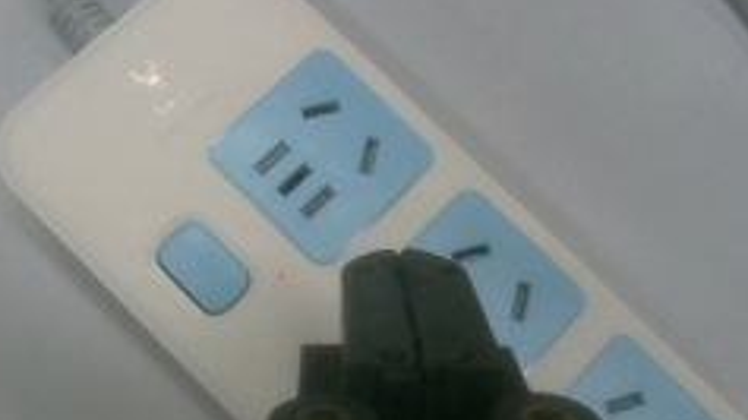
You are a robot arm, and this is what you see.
1. If one arm comes in from the left edge of the photo and another from the right, which arm is nearer to the white power strip, right or left?
Left
2. Which side edge, right or left, could the white power strip reach only after the longer sideways trip?
Right
